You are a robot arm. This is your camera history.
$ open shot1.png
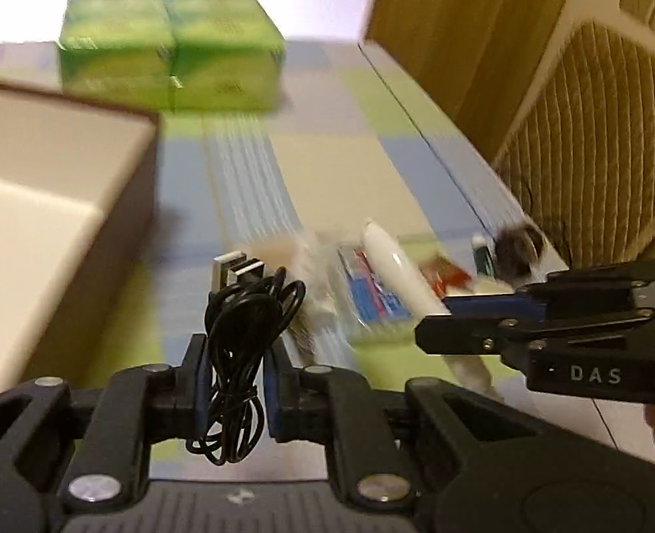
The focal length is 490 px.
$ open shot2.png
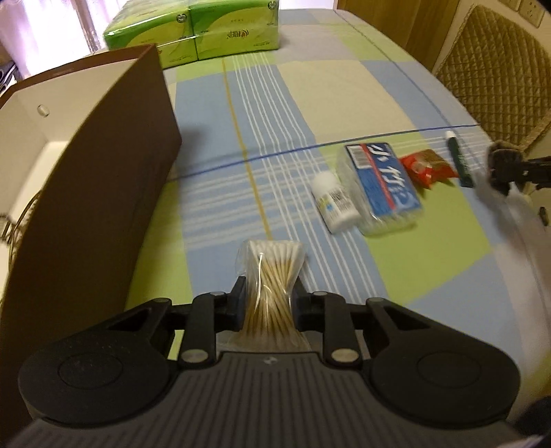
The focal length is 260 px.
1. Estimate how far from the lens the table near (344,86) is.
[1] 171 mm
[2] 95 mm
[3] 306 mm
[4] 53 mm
[3]
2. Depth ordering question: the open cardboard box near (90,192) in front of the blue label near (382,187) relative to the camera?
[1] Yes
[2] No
[1]
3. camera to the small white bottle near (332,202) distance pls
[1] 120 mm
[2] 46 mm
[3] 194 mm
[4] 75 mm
[3]
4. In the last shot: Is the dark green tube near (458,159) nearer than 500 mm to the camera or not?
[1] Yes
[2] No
[1]
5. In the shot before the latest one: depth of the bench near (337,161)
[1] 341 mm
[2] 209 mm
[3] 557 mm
[3]
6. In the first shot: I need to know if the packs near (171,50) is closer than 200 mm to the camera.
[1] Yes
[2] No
[2]
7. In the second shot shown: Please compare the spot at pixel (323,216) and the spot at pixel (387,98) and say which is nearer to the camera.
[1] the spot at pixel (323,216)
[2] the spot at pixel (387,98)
[1]
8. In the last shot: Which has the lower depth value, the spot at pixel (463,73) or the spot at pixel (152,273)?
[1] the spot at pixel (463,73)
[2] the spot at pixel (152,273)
[2]
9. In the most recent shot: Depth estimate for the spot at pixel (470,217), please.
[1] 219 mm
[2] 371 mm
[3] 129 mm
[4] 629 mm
[1]
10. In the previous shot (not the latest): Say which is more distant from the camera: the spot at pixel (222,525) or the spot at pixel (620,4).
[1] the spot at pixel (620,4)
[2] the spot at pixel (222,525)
[1]
